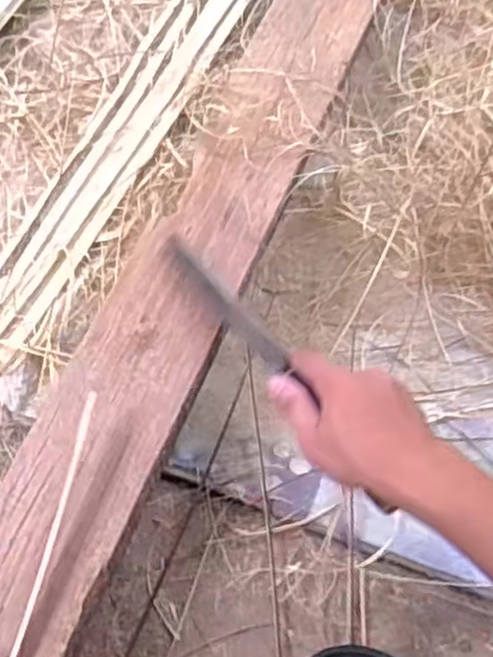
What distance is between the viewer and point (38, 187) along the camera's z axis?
0.862 meters

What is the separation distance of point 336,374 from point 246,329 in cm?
11.1

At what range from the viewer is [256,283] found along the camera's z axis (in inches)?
32.40

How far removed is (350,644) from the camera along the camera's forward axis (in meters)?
0.645

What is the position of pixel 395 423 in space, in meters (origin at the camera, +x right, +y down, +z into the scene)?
(0.101, 0.066, 0.532)

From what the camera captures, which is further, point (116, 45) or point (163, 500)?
point (116, 45)

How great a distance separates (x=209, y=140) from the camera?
2.519 feet

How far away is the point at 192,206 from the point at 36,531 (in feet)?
1.101

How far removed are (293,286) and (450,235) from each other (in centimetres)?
16.8

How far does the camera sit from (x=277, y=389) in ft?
1.933

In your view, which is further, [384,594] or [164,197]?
[164,197]

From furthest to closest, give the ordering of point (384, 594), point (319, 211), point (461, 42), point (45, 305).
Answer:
1. point (461, 42)
2. point (319, 211)
3. point (45, 305)
4. point (384, 594)

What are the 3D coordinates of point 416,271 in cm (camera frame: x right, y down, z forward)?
(16.4, -5.4, 77.2)

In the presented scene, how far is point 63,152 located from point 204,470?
16.62 inches

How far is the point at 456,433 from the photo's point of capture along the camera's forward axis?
72.9 centimetres

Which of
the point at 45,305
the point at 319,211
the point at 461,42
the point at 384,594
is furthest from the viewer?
the point at 461,42

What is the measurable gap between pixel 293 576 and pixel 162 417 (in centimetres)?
18.7

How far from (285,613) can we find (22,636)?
9.15 inches

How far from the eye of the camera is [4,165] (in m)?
0.870

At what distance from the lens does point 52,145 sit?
888 mm

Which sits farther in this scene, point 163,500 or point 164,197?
point 164,197

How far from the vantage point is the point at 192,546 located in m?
0.671

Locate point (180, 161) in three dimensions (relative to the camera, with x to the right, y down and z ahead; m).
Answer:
(-0.075, -0.185, 0.863)
